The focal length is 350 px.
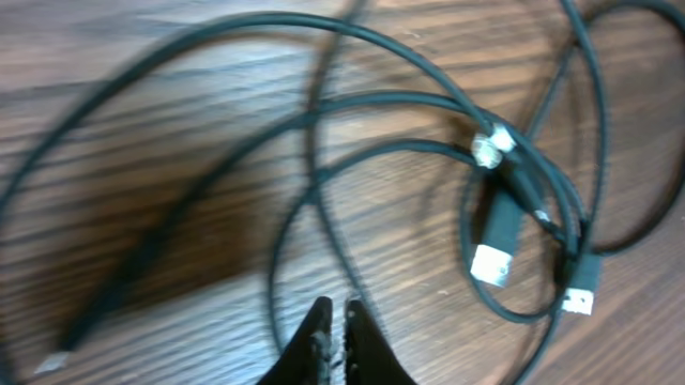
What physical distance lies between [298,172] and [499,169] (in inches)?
2.79

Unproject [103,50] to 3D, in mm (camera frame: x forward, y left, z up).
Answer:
(91, 64, 38)

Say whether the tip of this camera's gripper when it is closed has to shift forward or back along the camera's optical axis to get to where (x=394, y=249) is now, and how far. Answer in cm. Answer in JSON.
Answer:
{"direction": "forward", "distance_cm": 3.4}

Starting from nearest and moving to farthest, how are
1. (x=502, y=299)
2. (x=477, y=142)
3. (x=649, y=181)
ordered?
(x=477, y=142) → (x=502, y=299) → (x=649, y=181)

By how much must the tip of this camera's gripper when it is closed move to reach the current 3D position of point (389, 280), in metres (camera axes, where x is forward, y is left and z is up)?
(0.035, -0.018, 0.001)

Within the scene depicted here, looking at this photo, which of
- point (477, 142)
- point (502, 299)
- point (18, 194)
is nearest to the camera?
point (18, 194)

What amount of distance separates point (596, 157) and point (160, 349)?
0.633 ft

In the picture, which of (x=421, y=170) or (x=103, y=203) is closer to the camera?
(x=103, y=203)

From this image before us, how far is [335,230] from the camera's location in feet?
0.40

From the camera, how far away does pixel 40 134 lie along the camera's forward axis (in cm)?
8.9

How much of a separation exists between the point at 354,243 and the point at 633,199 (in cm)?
15.0

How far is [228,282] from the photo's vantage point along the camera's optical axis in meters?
0.11

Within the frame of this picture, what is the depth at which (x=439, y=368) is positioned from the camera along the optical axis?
0.473 ft

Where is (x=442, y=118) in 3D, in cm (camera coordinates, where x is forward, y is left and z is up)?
(12.9, -3.7, 2.8)

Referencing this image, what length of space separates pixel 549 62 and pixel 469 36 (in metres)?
0.04

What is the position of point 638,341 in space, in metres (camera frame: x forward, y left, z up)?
(0.189, -0.162, -0.082)

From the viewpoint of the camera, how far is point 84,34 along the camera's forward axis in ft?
0.29

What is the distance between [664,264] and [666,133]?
72mm

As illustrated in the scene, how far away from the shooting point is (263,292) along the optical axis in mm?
115

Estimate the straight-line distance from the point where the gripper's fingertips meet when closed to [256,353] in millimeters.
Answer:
41

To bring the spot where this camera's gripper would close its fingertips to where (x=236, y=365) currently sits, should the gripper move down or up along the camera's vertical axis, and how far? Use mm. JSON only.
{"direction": "down", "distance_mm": 23}

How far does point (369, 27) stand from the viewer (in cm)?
11.5

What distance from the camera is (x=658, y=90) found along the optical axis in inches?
6.63

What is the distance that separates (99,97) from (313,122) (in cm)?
5.9

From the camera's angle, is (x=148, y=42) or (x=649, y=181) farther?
(x=649, y=181)

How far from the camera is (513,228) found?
130mm

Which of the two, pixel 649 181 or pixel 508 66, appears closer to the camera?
pixel 508 66
